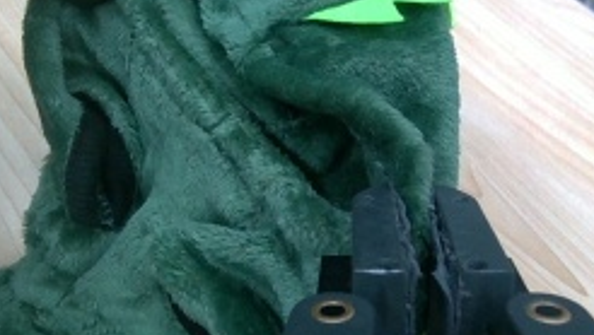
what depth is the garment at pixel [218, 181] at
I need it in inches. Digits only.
5.3
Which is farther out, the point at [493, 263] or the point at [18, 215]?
point at [18, 215]
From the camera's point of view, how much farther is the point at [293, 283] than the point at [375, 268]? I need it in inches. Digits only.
1.3
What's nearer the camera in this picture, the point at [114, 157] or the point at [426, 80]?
point at [426, 80]
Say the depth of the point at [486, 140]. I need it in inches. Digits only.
11.5
